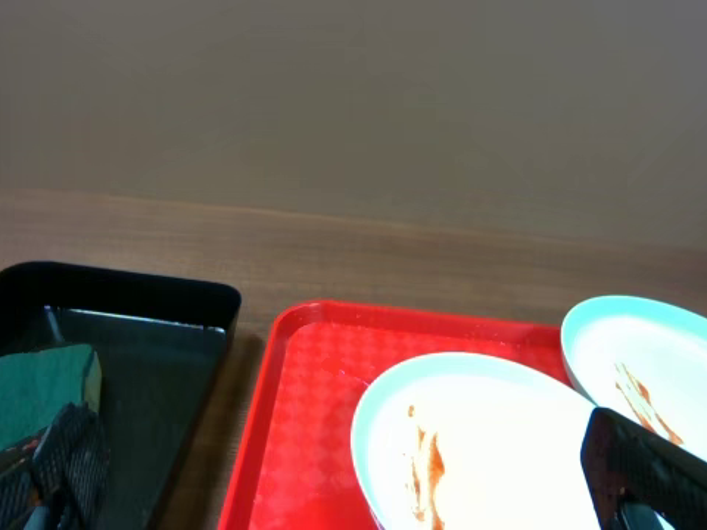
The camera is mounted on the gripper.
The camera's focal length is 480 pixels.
Suppose the photo fades out column by column, beginning on the left. Is the plate at column 497, row 390 gone before the middle of the picture?
No.
If this photo were flipped top-to-bottom, on which side would the green sponge at column 44, row 380 appear, right or left?
Left.
Should a rope on the tray at column 156, row 321 be pulled leftwards to centre it in the frame?
No.
